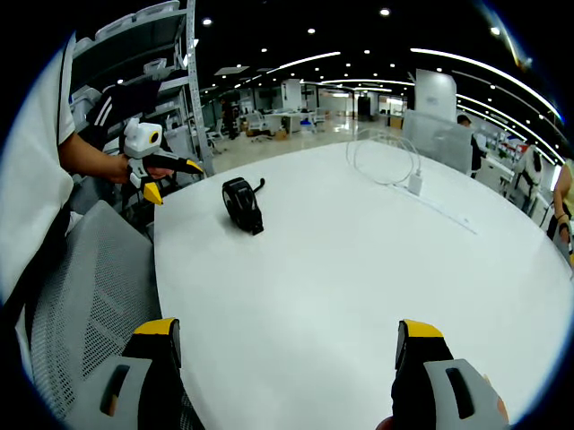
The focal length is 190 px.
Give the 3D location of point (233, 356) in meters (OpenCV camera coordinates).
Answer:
(-0.061, 0.140, 0.165)

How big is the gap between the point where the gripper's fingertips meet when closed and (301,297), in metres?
0.103

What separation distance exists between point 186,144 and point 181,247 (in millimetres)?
1169

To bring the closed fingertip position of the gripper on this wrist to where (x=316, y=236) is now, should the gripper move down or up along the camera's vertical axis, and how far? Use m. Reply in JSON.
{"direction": "up", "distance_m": 0.047}

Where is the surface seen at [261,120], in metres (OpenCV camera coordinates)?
(-0.726, -2.725, 4.250)

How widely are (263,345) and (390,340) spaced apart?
0.142 metres

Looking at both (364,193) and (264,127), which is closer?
(364,193)

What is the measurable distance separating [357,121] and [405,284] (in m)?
5.715

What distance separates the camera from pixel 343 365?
150 millimetres

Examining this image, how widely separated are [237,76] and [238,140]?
2269 mm

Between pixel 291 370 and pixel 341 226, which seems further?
pixel 341 226

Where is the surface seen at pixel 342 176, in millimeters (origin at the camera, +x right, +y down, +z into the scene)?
(147, -144, 506)

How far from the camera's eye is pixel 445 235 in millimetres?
284

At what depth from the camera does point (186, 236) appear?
0.343 m

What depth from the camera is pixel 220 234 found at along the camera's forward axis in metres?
0.337

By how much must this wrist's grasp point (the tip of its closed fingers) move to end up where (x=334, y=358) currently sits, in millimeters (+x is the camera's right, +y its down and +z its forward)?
(42, 74, 32)

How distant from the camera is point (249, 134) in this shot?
173.59 inches

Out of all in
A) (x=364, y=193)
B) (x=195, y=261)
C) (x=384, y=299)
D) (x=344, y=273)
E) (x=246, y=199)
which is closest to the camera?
(x=384, y=299)

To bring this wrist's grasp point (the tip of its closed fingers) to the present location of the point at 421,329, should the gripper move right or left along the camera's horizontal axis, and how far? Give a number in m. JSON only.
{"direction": "right", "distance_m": 0.075}

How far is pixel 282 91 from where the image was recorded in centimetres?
466.5

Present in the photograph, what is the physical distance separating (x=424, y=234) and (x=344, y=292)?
0.682ft

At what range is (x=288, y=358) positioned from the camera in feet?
0.534

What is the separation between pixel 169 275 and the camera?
0.868ft

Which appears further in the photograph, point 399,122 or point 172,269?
point 399,122

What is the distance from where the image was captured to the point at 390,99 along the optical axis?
13.825 feet

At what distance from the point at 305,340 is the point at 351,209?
0.272m

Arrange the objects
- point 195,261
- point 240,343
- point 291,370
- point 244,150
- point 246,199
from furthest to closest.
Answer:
point 244,150, point 246,199, point 195,261, point 240,343, point 291,370
